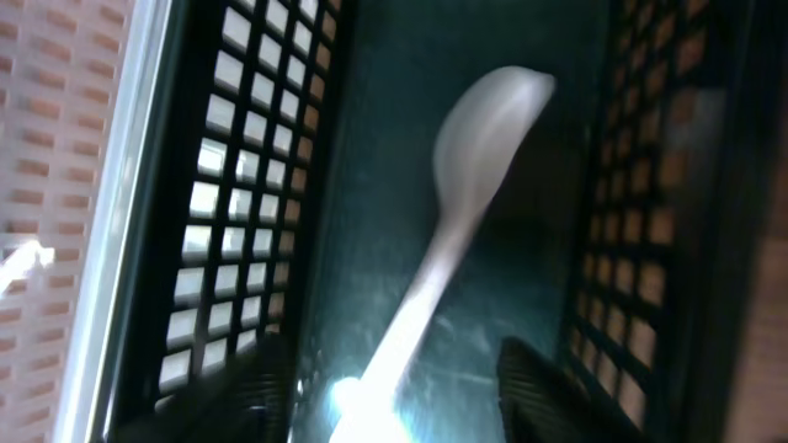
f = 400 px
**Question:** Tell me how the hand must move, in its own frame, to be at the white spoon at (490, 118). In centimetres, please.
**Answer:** 3.6 cm to the right, 4.4 cm up and 7.7 cm forward.

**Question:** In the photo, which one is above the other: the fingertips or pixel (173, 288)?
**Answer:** Pixel (173, 288).

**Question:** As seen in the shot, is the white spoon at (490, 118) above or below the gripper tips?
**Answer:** Above.

